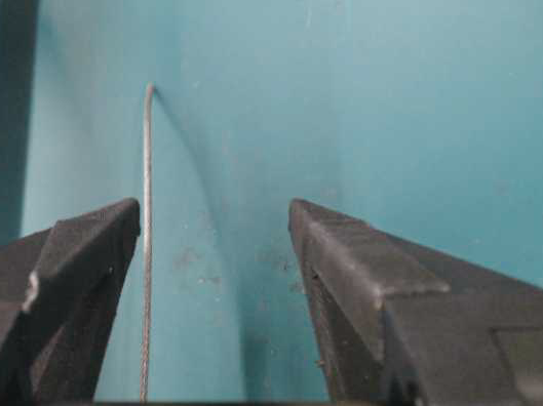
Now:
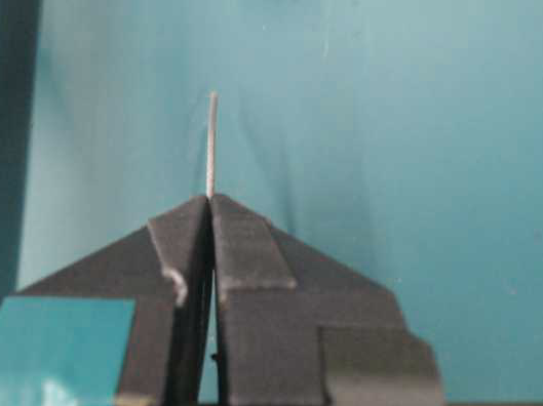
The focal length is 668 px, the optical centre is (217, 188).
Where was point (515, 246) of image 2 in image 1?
[480, 200]
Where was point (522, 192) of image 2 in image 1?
[488, 151]
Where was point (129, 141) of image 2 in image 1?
[125, 102]
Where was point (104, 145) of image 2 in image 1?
[101, 105]
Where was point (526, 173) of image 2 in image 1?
[491, 134]
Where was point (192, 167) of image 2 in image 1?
[183, 126]
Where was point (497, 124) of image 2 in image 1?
[466, 89]
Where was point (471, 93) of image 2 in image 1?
[443, 60]
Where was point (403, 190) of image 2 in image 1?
[378, 148]
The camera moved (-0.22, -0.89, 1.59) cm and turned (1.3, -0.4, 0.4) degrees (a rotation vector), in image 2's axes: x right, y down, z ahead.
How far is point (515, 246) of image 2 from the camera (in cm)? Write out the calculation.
In image 1: (480, 200)
Lens distortion: small
Without the rotation = (480, 200) rotated by (-1.3, 0.4, -0.4) degrees = (486, 213)
Shift in y = 213 - 246 = -33 px
Pixels from centre = 213 - 188 = 25 px
Depth = (focal length · move down - pixels from centre · move ahead) / shift = (668 · (-0.89) - 25 · 1.59) / (-33) = (-594.52 - 39.75) / (-33) = -634.27 / (-33) = 19.2 cm
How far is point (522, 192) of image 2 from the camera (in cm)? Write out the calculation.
In image 1: (488, 151)
Lens distortion: small
Without the rotation = (488, 151) rotated by (-1.3, 0.4, -0.4) degrees = (493, 164)
Shift in x = 493 - 522 = -29 px
Pixels from centre = 493 - 217 = 276 px
Depth = (focal length · move right - pixels from centre · move ahead) / shift = (668 · (-0.22) - 276 · 1.59) / (-29) = (-146.96 - 438.84) / (-29) = -585.8 / (-29) = 20.2 cm
